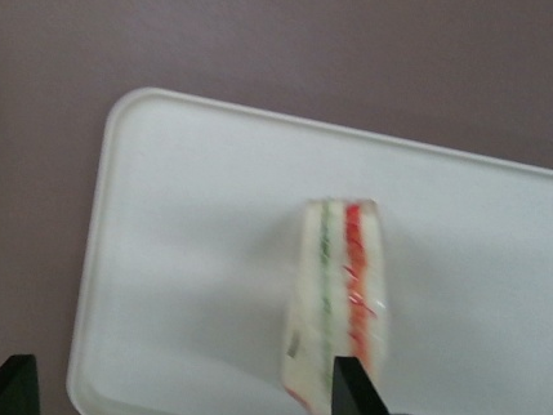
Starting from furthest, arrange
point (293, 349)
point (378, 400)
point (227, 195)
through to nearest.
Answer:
1. point (227, 195)
2. point (293, 349)
3. point (378, 400)

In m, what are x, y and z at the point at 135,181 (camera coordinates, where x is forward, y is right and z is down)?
(0.358, -0.103, -0.019)

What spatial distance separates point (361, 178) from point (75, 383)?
0.891 ft

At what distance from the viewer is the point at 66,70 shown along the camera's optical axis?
1.132 ft

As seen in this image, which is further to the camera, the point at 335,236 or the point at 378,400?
the point at 335,236

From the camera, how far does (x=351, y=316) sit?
1.025ft

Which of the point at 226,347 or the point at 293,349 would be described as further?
the point at 226,347

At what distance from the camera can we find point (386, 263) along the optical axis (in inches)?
14.54

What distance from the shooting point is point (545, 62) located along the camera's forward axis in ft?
1.14

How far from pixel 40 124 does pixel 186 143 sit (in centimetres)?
11.0

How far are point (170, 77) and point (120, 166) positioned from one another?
0.242 feet

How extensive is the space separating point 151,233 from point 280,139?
11.7cm

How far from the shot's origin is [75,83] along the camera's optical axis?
0.35 meters

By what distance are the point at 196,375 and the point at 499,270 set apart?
236 mm

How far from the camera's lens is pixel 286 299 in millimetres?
374

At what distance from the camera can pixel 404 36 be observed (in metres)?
0.34

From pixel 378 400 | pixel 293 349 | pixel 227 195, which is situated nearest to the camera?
pixel 378 400

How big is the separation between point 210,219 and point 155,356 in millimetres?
118

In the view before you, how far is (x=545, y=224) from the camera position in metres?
0.36

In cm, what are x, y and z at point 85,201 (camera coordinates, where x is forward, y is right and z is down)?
(36.2, -14.3, -0.4)

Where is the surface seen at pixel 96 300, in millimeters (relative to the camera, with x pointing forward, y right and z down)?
(374, -139, 72)

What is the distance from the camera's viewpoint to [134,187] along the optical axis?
359 millimetres

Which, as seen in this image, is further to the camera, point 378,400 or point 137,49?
point 137,49
